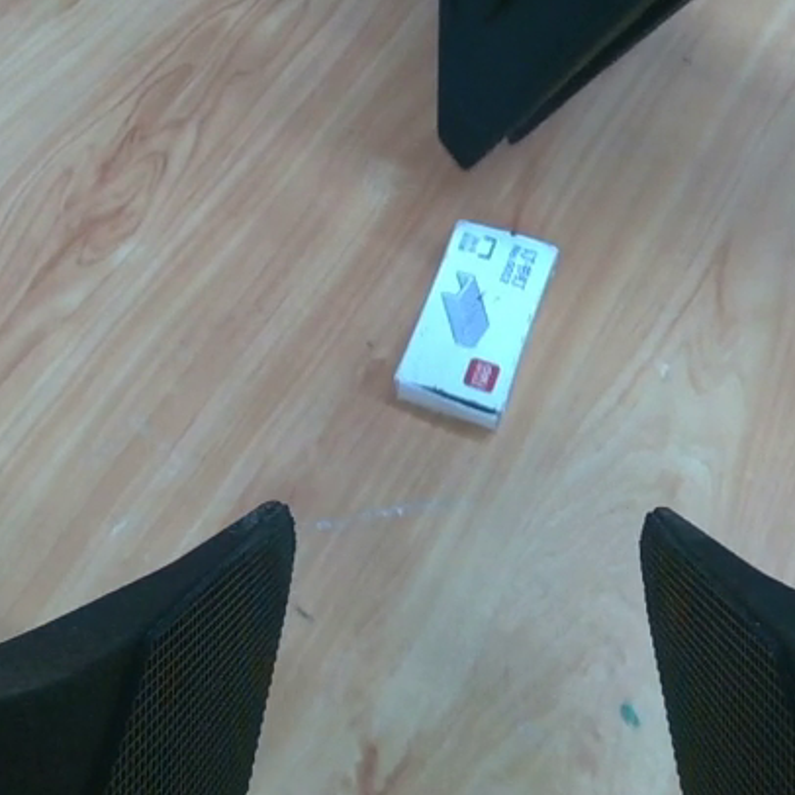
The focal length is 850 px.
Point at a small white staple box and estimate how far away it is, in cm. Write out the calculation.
Position in the image: (457, 373)
Endpoints: (442, 414), (507, 229)
Span in pixels = √((507 - 442)² + (414 - 229)²) = 196 px
True span ≈ 5.8 cm
Distance from the camera = focal length × true span / span in pixels = 850 × 5.8 / 196 = 25.2 cm
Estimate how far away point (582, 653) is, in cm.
21.9
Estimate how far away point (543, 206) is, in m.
0.270
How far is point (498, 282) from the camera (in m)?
0.240
